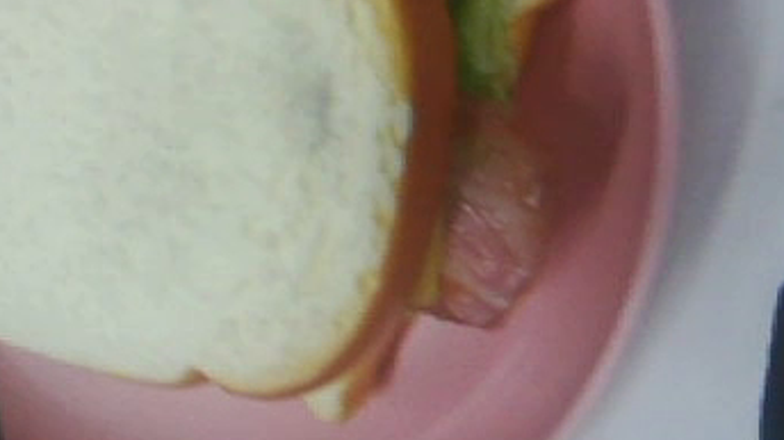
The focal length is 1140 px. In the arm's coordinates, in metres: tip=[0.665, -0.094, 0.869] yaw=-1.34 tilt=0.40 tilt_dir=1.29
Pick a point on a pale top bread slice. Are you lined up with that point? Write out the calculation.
Pale top bread slice: pixel (99, 106)
Spot straight below the gripper: (522, 177)
Gap right in the picture: about -0.074 m
Gap up in the picture: about 0.012 m
Picture right, in the arm's axes = (cos(yaw), sin(yaw)) = (cos(-1.34), sin(-1.34)) = (0.229, -0.973)
Picture up, in the arm's axes = (-sin(yaw), cos(yaw)) = (0.973, 0.229)
Move = gap right * picture right + gap up * picture up = -0.074 * (0.229, -0.973) + 0.012 * (0.973, 0.229) = (-0.005, 0.075) m
Target = tip + move = (0.665, -0.094) + (-0.005, 0.075) = (0.660, -0.019) m
Length of the move = sqrt((-0.005)^2 + 0.075^2) = 0.075 m
Lined up (within 0.02 m)? 0.075 >= 0.02, so no
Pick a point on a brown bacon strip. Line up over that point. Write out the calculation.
Brown bacon strip: pixel (484, 233)
Spot straight below the gripper: (522, 177)
Gap right in the picture: about -0.006 m
Gap up in the picture: about -0.010 m
Picture right, in the arm's axes = (cos(yaw), sin(yaw)) = (cos(-1.34), sin(-1.34)) = (0.229, -0.973)
Picture up, in the arm's axes = (-sin(yaw), cos(yaw)) = (0.973, 0.229)
Move = gap right * picture right + gap up * picture up = -0.006 * (0.229, -0.973) + (-0.010) * (0.973, 0.229) = (-0.011, 0.004) m
Target = tip + move = (0.665, -0.094) + (-0.011, 0.004) = (0.654, -0.090) m
Length of the move = sqrt((-0.011)^2 + 0.004^2) = 0.012 m
Lined up already (within 0.02 m)? 0.012 < 0.02, so yes
